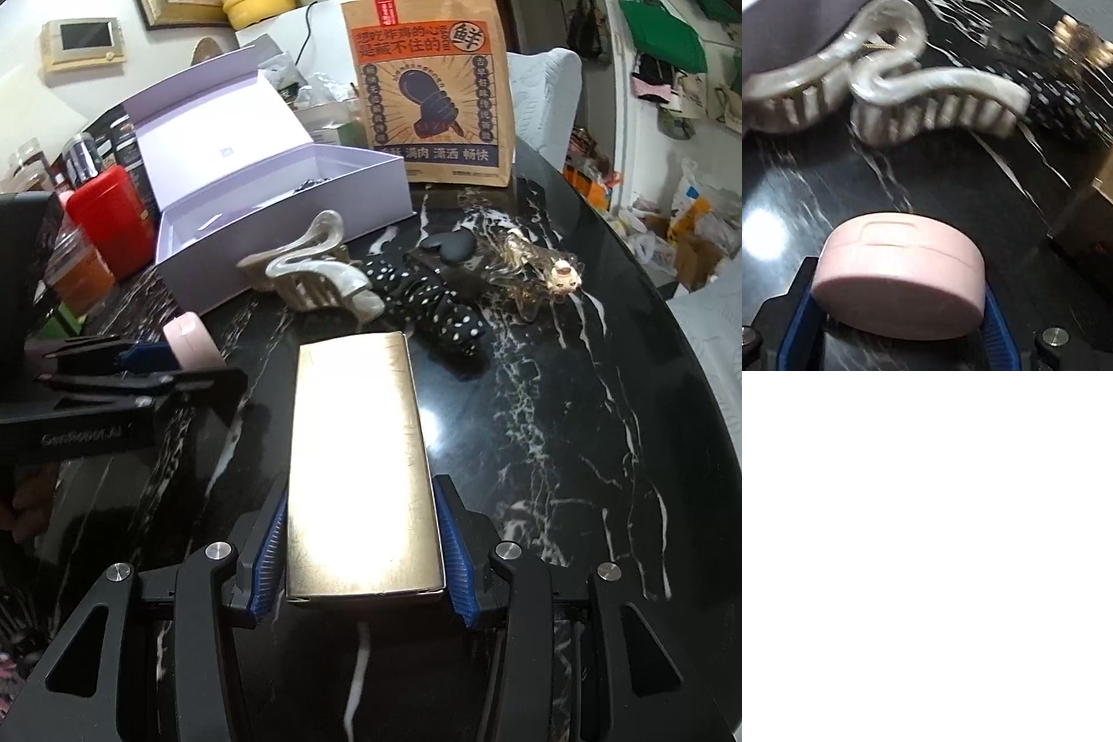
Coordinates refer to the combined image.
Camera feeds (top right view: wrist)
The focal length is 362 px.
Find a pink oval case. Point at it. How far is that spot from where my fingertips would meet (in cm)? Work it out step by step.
Where the fingertips would meet: pixel (894, 268), depth ~ 13.1 cm
Pink oval case: pixel (901, 273), depth ~ 8.1 cm
Forward = object depth - fingertip depth = 8.1 - 13.1 = -5.0 cm
Right of the fingertips ~ 0.2 cm
Down from the fingertips ~ -1.2 cm
Distance = sqrt(forward**2 + right**2 + down**2) = sqrt((-5.0)**2 + 0.2**2 + (-1.2)**2) = 5.1 cm
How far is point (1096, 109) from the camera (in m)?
0.21
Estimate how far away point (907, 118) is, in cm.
15.4
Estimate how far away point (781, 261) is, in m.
0.13
